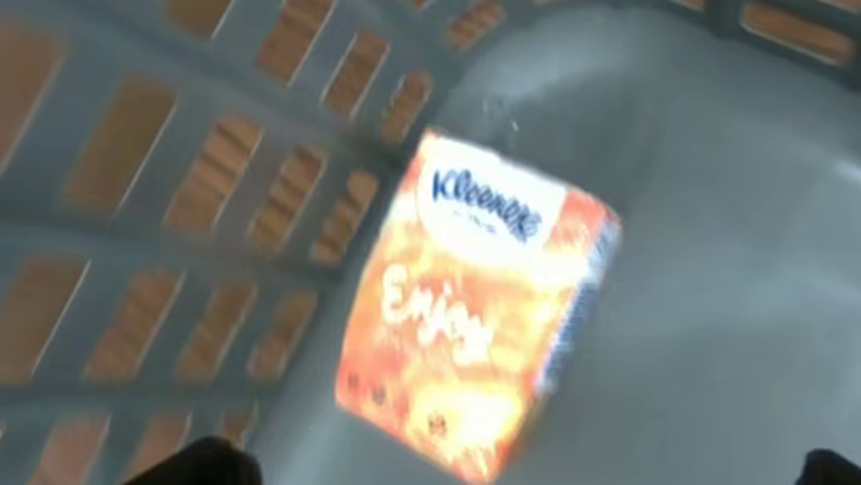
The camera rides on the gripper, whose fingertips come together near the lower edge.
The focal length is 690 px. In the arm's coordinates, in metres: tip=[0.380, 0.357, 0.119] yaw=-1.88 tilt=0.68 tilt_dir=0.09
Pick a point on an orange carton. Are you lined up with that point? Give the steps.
Orange carton: at (496, 243)
Where the gripper would land, going straight down: (620, 416)
Offset right in the image: about -0.024 m
Offset up in the image: about 0.044 m
Image right, in the arm's axes = (cos(yaw), sin(yaw)) = (cos(-1.88), sin(-1.88)) = (-0.304, -0.953)
Image up, in the arm's axes = (-sin(yaw), cos(yaw)) = (0.953, -0.304)
Move = offset right * image right + offset up * image up = -0.024 * (-0.304, -0.953) + 0.044 * (0.953, -0.304) = (0.049, 0.009) m
New position = tip + move = (0.380, 0.357) + (0.049, 0.009) = (0.429, 0.366) m
Length of the move = sqrt(0.049^2 + 0.009^2) = 0.050 m
Lined up (within 0.02 m)? 0.050 >= 0.02, so no
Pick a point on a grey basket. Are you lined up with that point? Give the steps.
Grey basket: at (60, 18)
Where the gripper would land, going straight down: (620, 416)
Offset right in the image: about -0.067 m
Offset up in the image: about 0.067 m
Image right, in the arm's axes = (cos(yaw), sin(yaw)) = (cos(-1.88), sin(-1.88)) = (-0.304, -0.953)
Image up, in the arm's axes = (-sin(yaw), cos(yaw)) = (0.953, -0.304)
Move = offset right * image right + offset up * image up = -0.067 * (-0.304, -0.953) + 0.067 * (0.953, -0.304) = (0.084, 0.043) m
New position = tip + move = (0.380, 0.357) + (0.084, 0.043) = (0.464, 0.400) m
Length of the move = sqrt(0.084^2 + 0.043^2) = 0.094 m
Lined up (within 0.02 m)? 0.094 >= 0.02, so no
